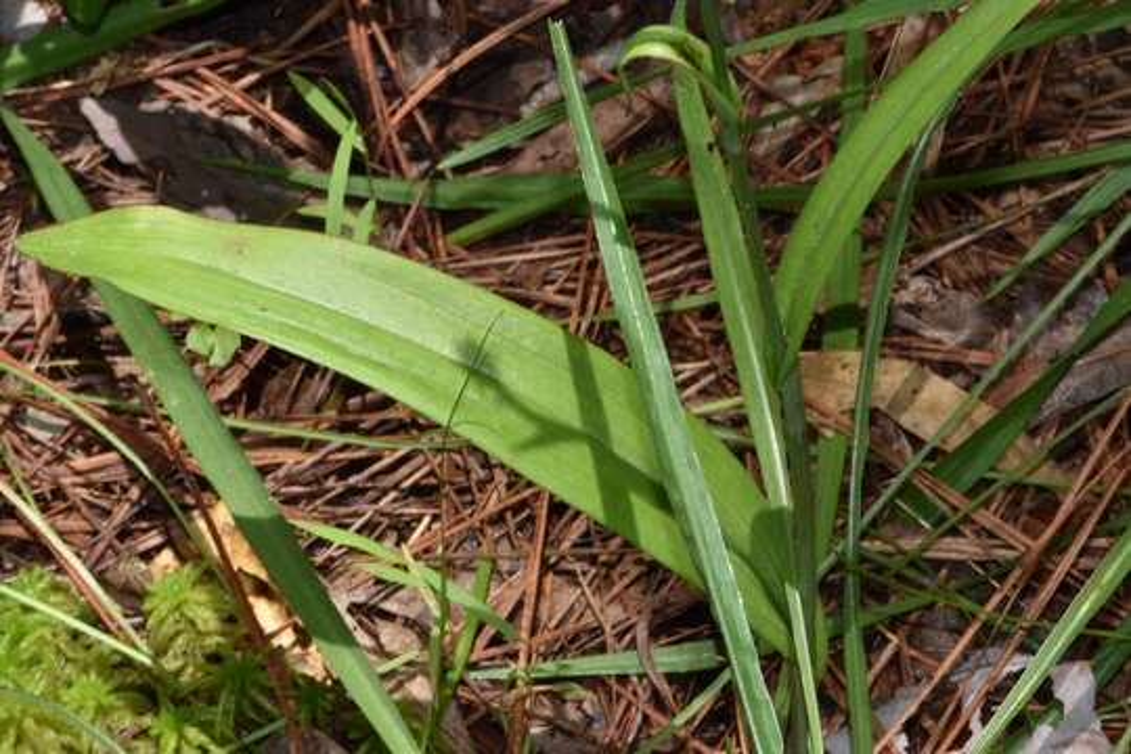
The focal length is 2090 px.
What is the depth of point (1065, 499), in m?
0.376
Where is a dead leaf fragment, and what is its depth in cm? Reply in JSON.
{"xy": [905, 401], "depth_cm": 39.0}
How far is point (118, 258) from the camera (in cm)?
34.2
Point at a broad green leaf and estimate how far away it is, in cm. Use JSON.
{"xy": [434, 359], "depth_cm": 34.1}
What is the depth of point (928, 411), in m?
0.389
